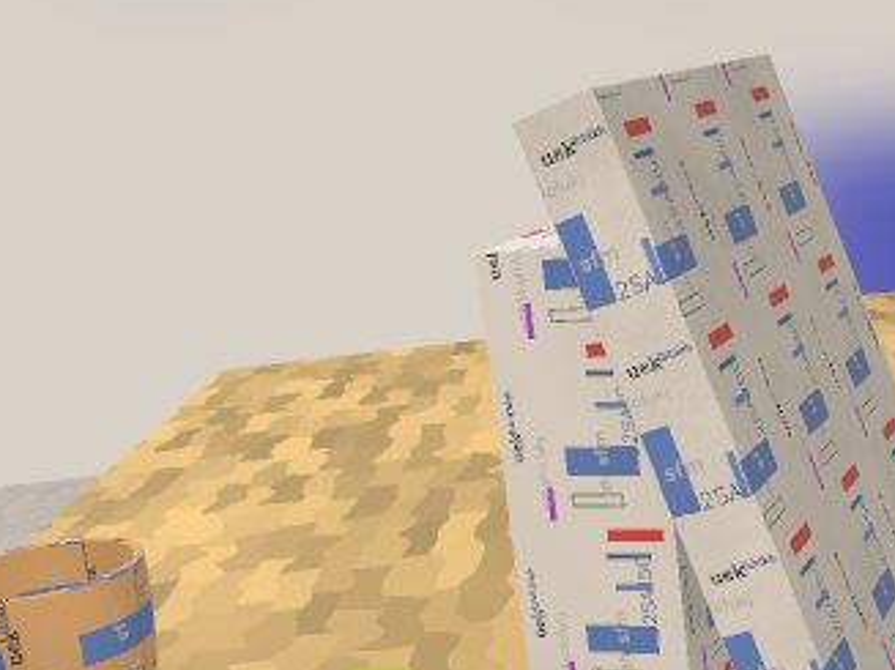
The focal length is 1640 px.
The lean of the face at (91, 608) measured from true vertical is 1 degree.
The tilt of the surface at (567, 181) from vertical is 0 degrees.
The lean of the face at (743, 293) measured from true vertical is 17 degrees.
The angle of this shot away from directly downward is 81 degrees.
